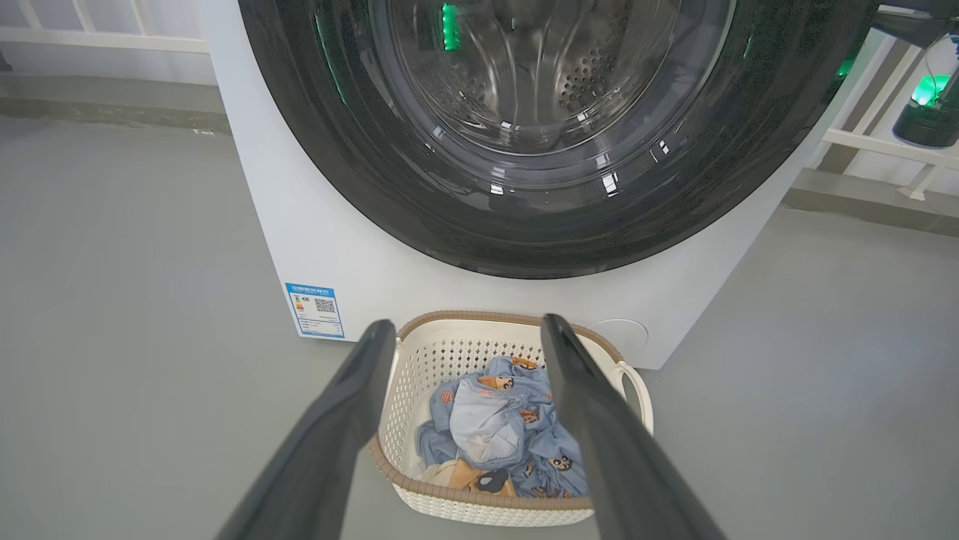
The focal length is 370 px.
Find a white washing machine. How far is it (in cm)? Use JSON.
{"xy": [521, 156], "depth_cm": 39.8}
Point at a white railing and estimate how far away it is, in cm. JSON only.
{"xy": [118, 40], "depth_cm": 100.8}
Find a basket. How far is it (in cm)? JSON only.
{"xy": [451, 340], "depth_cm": 49.4}
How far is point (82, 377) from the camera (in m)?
0.48
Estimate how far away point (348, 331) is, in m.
0.54
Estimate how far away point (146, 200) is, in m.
0.80
